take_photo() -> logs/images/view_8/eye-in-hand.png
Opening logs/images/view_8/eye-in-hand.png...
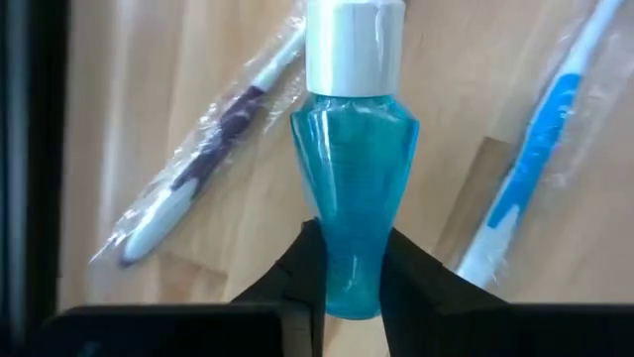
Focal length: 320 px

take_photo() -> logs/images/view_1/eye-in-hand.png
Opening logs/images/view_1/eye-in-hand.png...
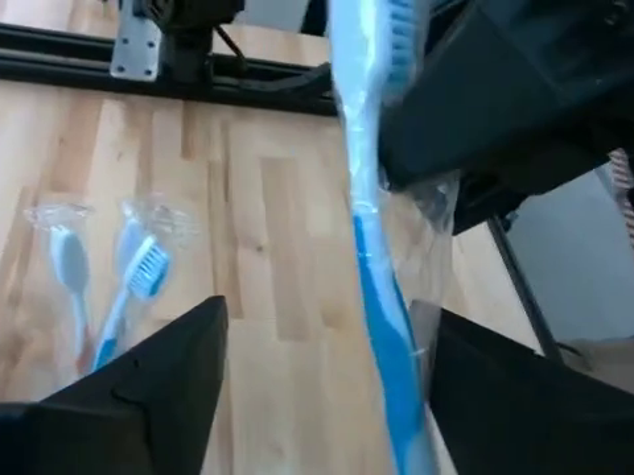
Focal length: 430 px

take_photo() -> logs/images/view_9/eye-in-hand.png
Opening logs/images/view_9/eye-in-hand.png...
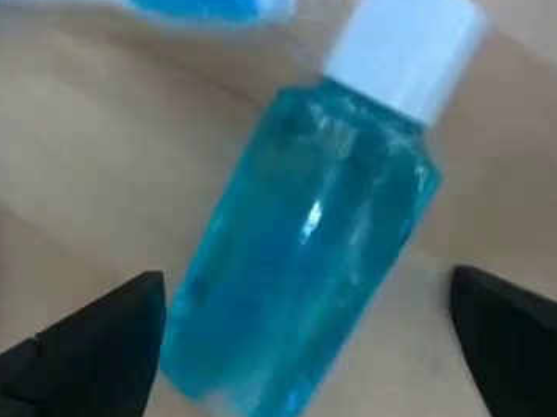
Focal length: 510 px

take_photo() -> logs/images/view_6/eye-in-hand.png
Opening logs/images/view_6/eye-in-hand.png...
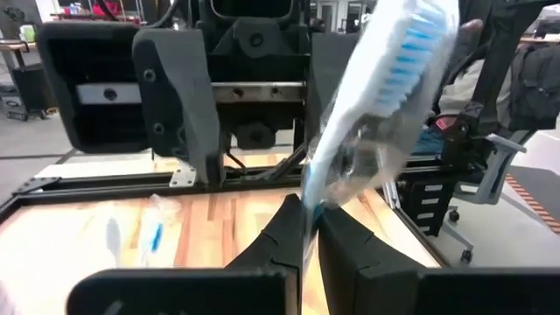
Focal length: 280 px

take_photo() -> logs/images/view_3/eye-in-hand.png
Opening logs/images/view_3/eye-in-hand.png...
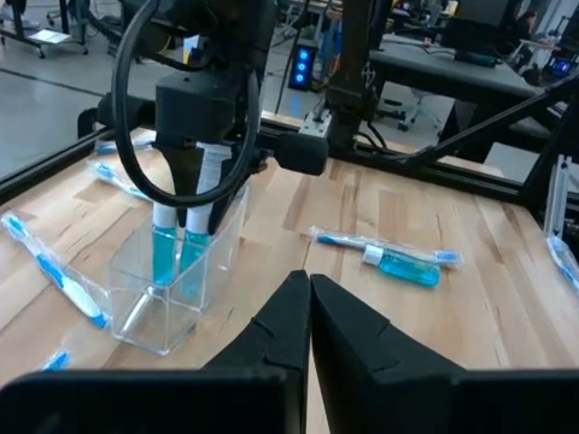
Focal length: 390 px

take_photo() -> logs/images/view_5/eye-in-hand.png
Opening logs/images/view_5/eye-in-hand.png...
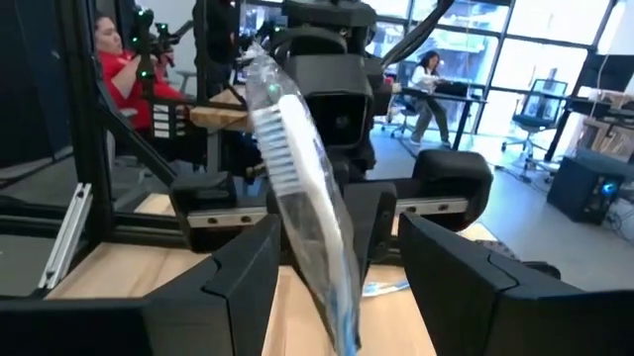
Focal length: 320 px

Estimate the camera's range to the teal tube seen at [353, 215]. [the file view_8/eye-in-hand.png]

8.3 centimeters

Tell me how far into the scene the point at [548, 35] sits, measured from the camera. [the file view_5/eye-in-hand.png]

425.6 centimeters

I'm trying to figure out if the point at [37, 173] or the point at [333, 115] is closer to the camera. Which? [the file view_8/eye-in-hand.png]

the point at [333, 115]

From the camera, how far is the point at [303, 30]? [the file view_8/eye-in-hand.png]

12.1 centimeters

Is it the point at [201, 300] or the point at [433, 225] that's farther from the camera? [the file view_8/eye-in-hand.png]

the point at [201, 300]

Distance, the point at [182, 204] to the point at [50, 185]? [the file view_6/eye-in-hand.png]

28.5 centimeters

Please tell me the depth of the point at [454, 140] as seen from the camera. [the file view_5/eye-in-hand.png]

433.7 centimeters

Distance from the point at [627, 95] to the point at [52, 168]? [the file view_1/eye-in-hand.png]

43.9 centimeters

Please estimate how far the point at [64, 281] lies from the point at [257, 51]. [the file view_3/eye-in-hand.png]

25.1 centimeters

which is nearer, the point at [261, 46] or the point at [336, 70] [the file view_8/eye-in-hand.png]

the point at [336, 70]

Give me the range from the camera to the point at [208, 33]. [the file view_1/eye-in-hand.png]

45.0 centimeters

